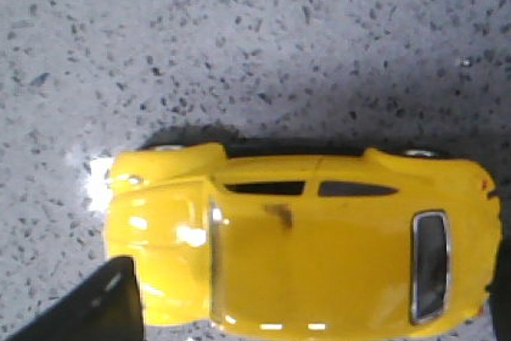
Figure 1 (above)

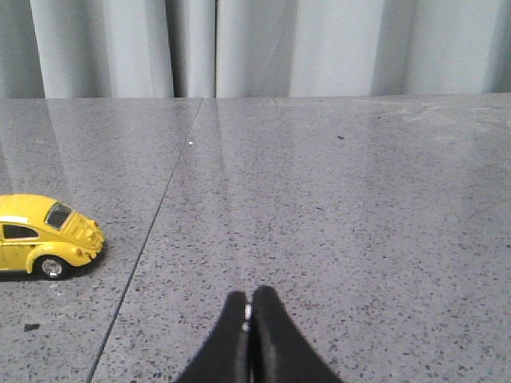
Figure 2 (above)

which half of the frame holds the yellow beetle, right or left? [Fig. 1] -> right
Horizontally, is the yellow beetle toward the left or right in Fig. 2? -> left
